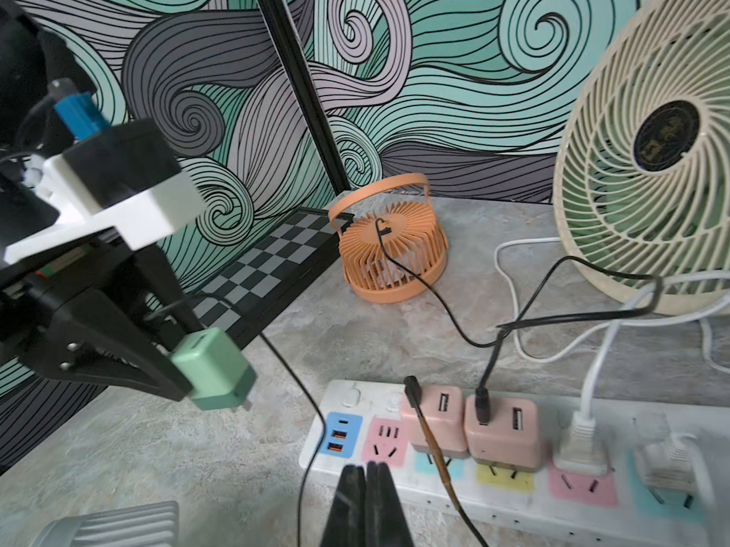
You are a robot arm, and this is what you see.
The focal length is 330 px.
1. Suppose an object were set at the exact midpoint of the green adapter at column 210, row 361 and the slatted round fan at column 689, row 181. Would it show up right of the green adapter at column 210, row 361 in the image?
Yes
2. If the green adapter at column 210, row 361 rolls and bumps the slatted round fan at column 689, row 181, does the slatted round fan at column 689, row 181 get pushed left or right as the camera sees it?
Right
